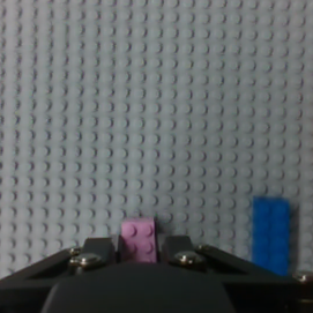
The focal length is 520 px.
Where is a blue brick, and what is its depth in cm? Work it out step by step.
Position in the image: (271, 235)
Edge pixels: (252, 235), (289, 235)
Span in pixels = 289 - 252 = 37 px
Physical span ≈ 1.7 cm
Distance from the camera = focal length × physical span / span in pixels = 520 × 1.7 / 37 = 23.9 cm
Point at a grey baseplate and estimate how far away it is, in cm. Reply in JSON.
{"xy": [63, 94], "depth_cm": 25.9}
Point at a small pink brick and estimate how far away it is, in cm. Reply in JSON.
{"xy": [141, 233], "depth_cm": 24.6}
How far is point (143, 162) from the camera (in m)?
0.26
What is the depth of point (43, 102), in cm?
25.9
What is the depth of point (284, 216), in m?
0.25
